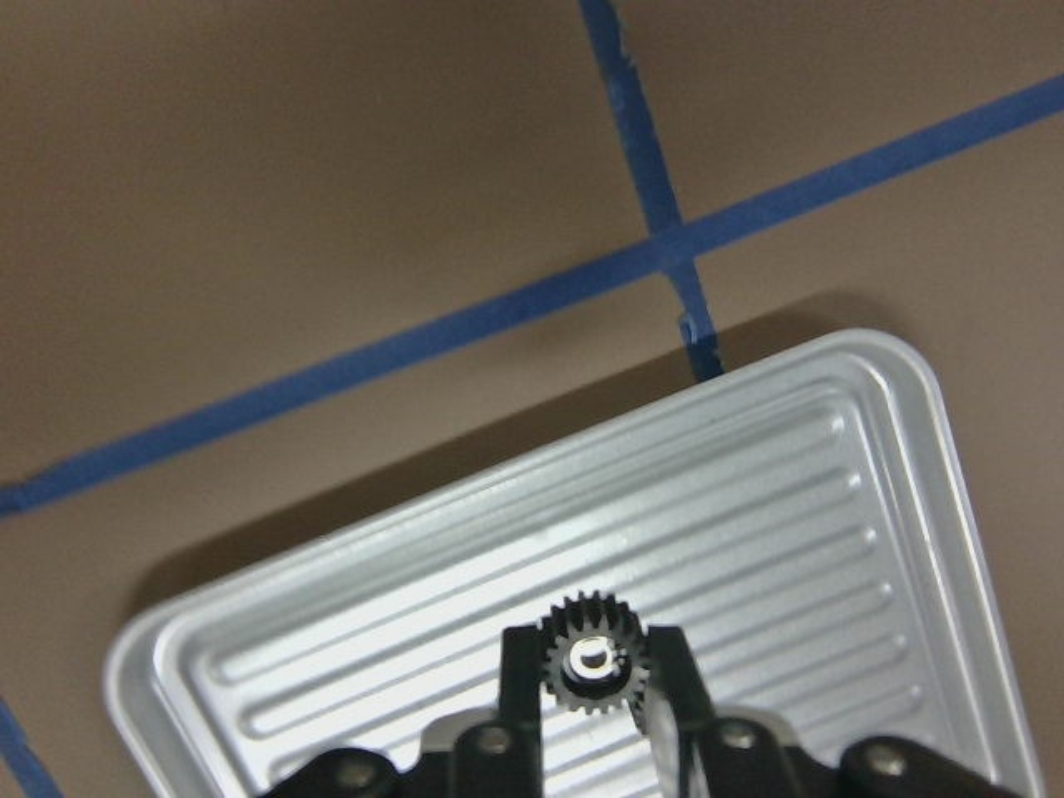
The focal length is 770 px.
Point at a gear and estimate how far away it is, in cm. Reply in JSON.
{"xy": [592, 639], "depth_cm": 15.2}
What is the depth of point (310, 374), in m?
0.220
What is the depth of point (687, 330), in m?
0.226
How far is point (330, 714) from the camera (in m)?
0.239
